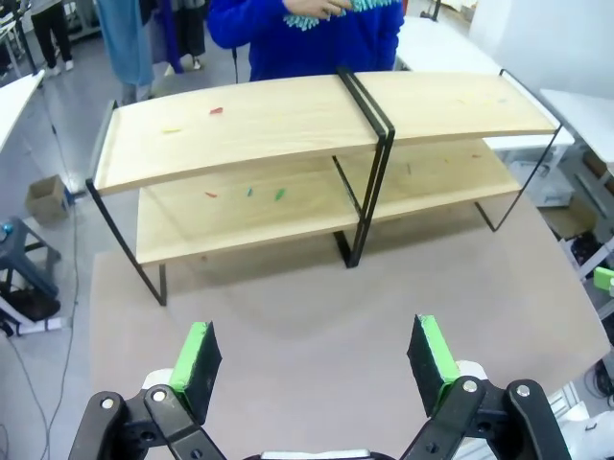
The z-distance from the camera to the brown table seen at (317, 288) is 71.1cm.
The range from the camera to the surface at (177, 250) is 56.1cm.
Seen from the camera, the surface at (319, 227) lies at a depth of 60.2cm.
In the comparison between the surface at (420, 66) and the surface at (473, 30), the closer to the camera is the surface at (420, 66).
Checking the surface at (369, 64) against the surface at (398, 418), the farther from the camera turns out to be the surface at (369, 64).
The scene depth at the surface at (410, 259) is 76.1cm.
